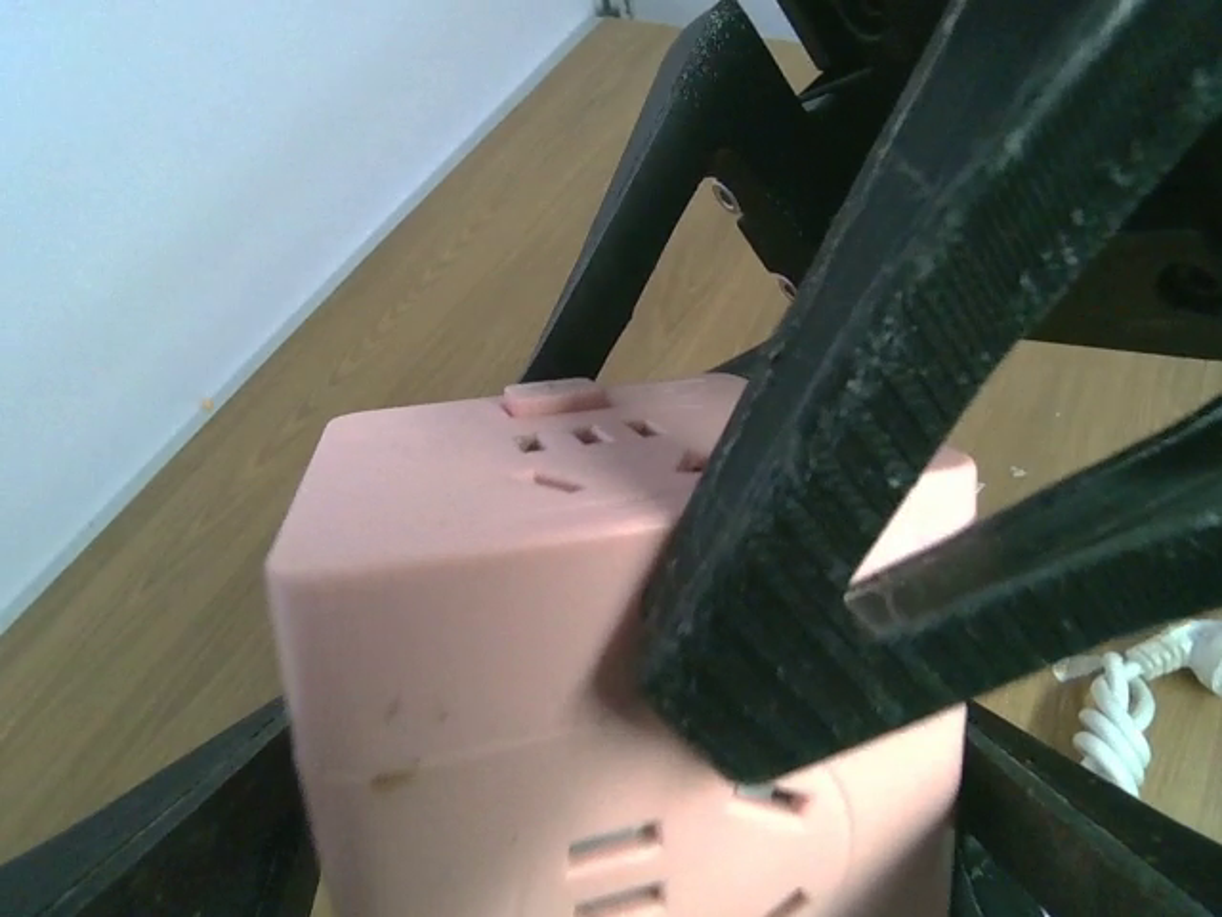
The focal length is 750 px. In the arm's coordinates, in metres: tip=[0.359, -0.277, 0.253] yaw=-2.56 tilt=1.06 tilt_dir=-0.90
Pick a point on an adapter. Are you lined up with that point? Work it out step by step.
Adapter: pixel (464, 553)
Going straight down, the gripper lands at: (614, 735)
Error right in the image ≈ -0.002 m
Error up in the image ≈ 0.000 m
Image right, in the arm's axes = (cos(yaw), sin(yaw)) = (cos(-2.56), sin(-2.56)) = (-0.836, -0.549)
Image up, in the arm's axes = (-sin(yaw), cos(yaw)) = (0.549, -0.836)
Move = error right × image right + error up × image up = -0.002 × (-0.836, -0.549) + 0.000 × (0.549, -0.836) = (0.002, 0.001) m
Target = tip + move = (0.359, -0.277) + (0.002, 0.001) = (0.361, -0.276) m
Distance to move = √(0.002² + 0.001²) = 0.002 m
Lined up (within 0.02 m)? 0.002 < 0.02, so yes
